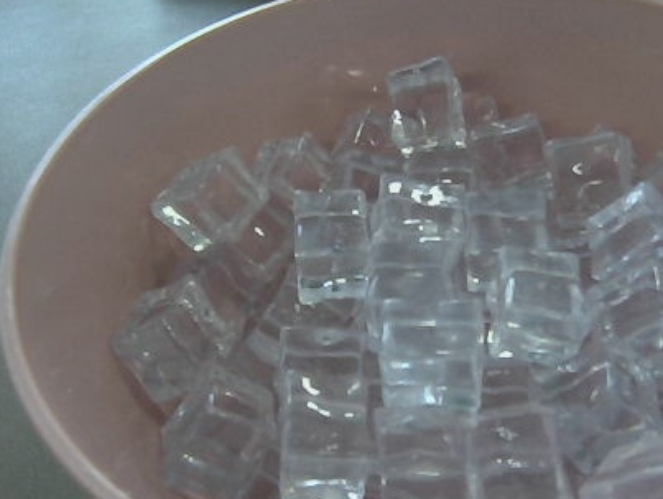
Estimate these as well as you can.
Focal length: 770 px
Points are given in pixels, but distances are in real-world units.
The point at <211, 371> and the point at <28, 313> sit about 5.2 centimetres from each other.
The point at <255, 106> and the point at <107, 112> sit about 4.7 centimetres from each other.
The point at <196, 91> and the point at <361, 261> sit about 7.1 centimetres from each other.
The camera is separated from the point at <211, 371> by 20.1 centimetres.
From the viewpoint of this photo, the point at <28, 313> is 16.5 centimetres away.
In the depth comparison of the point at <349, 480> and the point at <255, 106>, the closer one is the point at <349, 480>.
